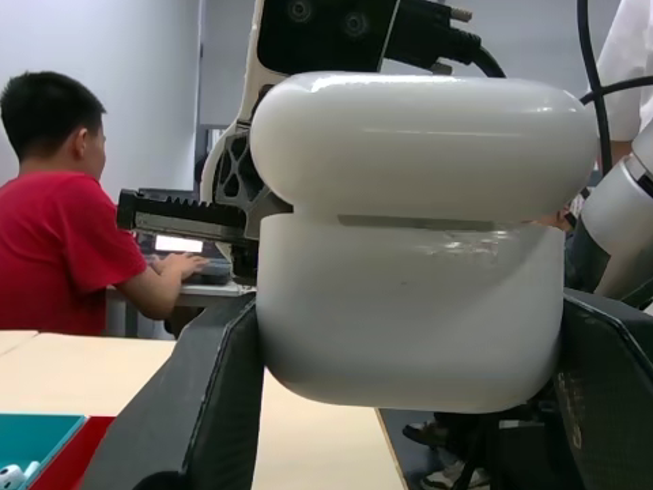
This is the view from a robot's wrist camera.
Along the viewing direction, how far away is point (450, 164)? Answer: I'd estimate 0.077m.
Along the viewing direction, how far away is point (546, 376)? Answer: I'd estimate 0.086m.
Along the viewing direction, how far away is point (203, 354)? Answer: I'd estimate 0.076m.
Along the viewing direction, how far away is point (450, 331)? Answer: I'd estimate 0.084m.
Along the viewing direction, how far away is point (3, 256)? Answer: I'd estimate 0.927m.
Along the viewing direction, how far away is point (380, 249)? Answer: I'd estimate 0.084m.
